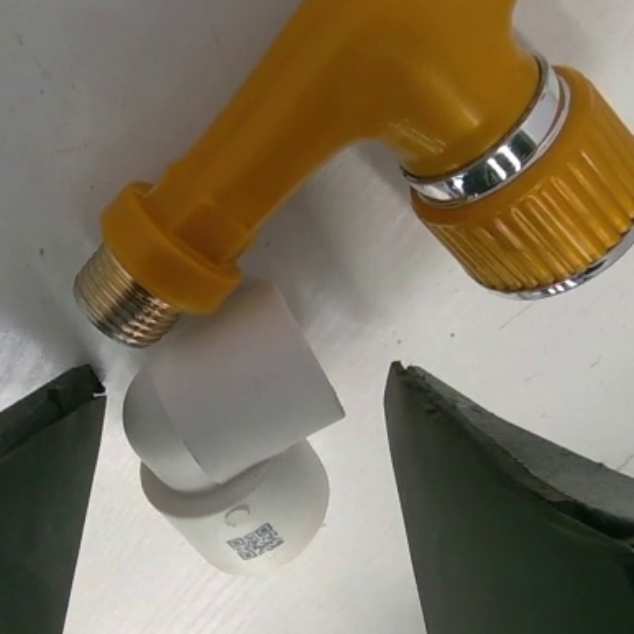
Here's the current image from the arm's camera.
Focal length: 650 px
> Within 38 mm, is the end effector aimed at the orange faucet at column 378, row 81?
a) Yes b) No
b)
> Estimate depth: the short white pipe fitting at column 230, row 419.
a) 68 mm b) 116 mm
b)
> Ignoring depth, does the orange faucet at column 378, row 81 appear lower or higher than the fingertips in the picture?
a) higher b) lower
a)
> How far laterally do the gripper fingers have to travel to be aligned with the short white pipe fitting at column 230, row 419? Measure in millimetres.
Left 2 mm.
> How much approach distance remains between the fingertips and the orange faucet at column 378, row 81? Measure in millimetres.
8 mm.
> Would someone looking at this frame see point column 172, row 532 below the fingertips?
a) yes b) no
a)
